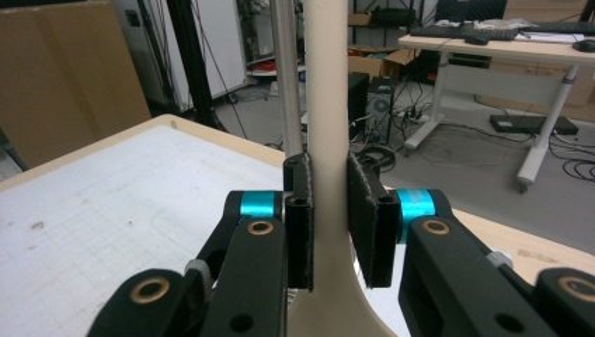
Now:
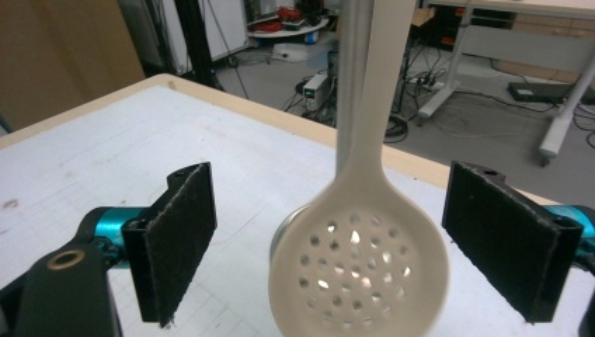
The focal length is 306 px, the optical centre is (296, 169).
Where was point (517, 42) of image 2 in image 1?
[490, 80]
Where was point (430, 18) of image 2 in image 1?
[415, 57]
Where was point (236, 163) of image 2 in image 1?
[224, 190]
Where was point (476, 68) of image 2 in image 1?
[460, 101]
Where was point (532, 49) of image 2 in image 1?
[504, 86]
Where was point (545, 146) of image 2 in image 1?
[522, 174]
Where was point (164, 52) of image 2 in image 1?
[168, 91]
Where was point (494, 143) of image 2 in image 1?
[476, 172]
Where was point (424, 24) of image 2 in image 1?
[410, 62]
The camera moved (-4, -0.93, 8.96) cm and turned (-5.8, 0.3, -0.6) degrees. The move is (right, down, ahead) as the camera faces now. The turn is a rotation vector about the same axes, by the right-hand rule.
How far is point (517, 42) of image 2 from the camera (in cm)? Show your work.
In image 1: (490, 80)
Lens distortion: small
With the camera's turn undone = (490, 80) rotated by (5.8, -0.3, 0.6) degrees = (496, 48)
Parallax in x = 496 - 517 = -21 px
Pixels from centre = 496 - 296 = 200 px
Depth = (focal length * move right - pixels from centre * move ahead) / parallax = (306 * (-4) - 200 * 8.96) / (-21) = (-1224 - 1792) / (-21) = -3016 / (-21) = 143.6 cm
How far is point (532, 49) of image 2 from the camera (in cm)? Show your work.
In image 1: (504, 86)
Lens distortion: small
With the camera's turn undone = (504, 86) rotated by (5.8, -0.3, 0.6) degrees = (510, 54)
Parallax in x = 510 - 532 = -22 px
Pixels from centre = 510 - 296 = 214 px
Depth = (focal length * move right - pixels from centre * move ahead) / parallax = (306 * (-4) - 214 * 8.96) / (-22) = (-1224 - 1917.44) / (-22) = -3141.44 / (-22) = 142.8 cm
